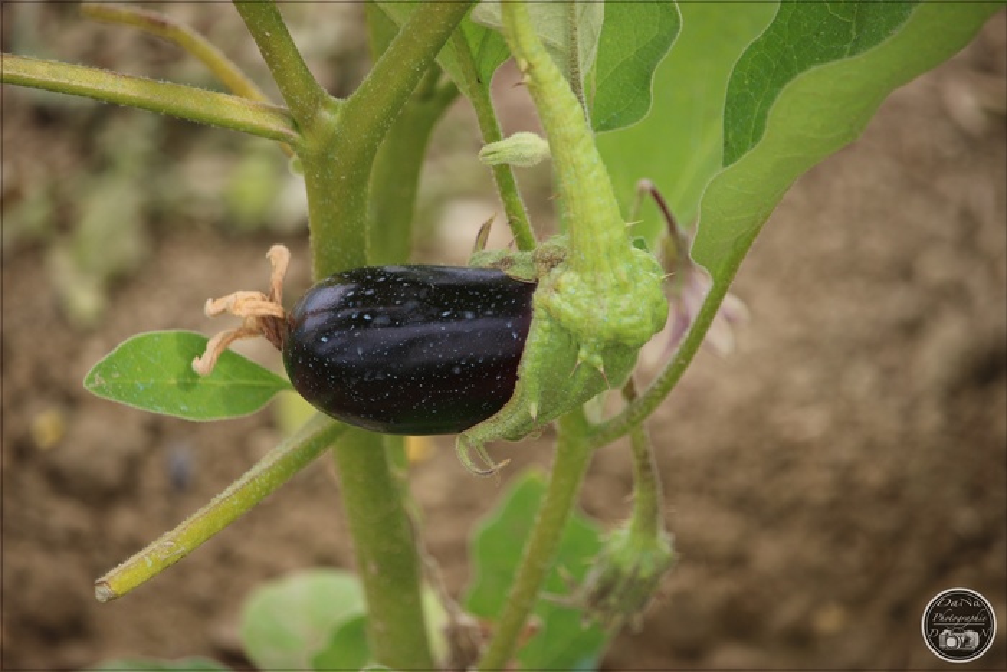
Estimate the physical length of the plant stem seen at column 222, row 510 from the picture.
(1) 158 millimeters (2) 111 millimeters (3) 79 millimeters
3
Please compare the wilted flower seen at column 692, row 285 and the dark purple eggplant seen at column 410, row 347 and say which is nearer to the camera.
(1) the dark purple eggplant (2) the wilted flower
1
how wide the dark purple eggplant seen at column 410, row 347 is?
(1) 43 millimeters (2) 68 millimeters
1
Measure longest side of the green leaf seen at column 177, row 382.
(1) 82 millimeters (2) 57 millimeters
2
